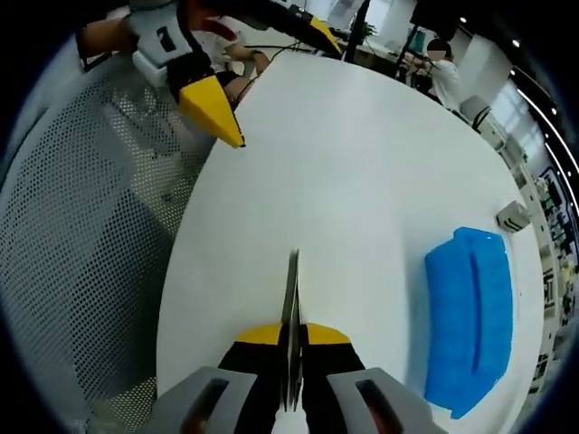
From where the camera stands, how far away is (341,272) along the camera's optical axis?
143 millimetres

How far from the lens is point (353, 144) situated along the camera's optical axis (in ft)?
0.686

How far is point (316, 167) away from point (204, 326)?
0.568 ft

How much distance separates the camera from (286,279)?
13.7 cm

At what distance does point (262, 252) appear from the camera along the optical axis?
0.470 feet

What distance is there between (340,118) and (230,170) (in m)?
0.174

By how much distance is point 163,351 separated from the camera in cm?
10.1

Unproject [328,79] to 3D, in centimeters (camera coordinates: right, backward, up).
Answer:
(7.9, -30.5, 32.1)

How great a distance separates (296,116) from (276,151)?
0.080 meters

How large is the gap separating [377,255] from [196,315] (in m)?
0.153

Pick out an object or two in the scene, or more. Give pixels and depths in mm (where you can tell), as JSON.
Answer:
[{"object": "container", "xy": [470, 316]}, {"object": "tweezers", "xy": [291, 298], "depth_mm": 130}]

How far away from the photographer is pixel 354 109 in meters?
0.252

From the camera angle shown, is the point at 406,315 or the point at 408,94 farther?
the point at 408,94

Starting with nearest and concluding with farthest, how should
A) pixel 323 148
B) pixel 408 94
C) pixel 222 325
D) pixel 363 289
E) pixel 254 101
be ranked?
pixel 222 325 → pixel 363 289 → pixel 323 148 → pixel 254 101 → pixel 408 94

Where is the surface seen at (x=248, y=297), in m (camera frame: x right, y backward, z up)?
(-0.031, -0.129, -0.048)

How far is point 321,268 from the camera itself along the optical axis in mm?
143

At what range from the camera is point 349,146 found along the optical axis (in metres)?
0.206

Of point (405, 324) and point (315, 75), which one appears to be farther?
point (315, 75)
